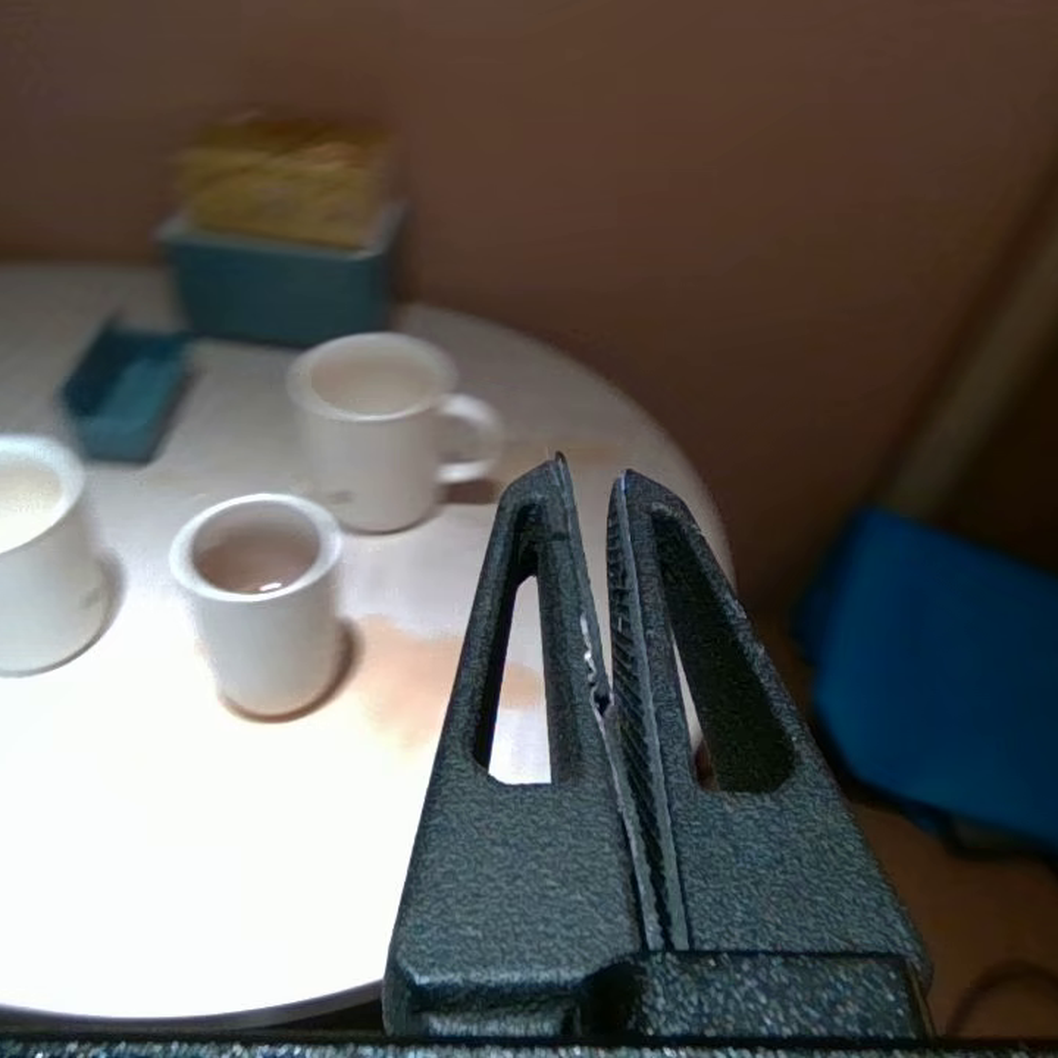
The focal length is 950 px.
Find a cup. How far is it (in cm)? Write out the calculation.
Pixel: (376, 379)
Edge pixels: (376, 334), (424, 518)
Size in pixels = √((424 - 376)² + (518 - 334)²) = 190 px
True size ≈ 12.2 cm
Distance from the camera = focal length · true size / size in pixels = 950 · 12.2 / 190 = 61.0 cm
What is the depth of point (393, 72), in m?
0.70
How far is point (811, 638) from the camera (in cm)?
86.6
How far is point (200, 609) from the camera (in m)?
0.45
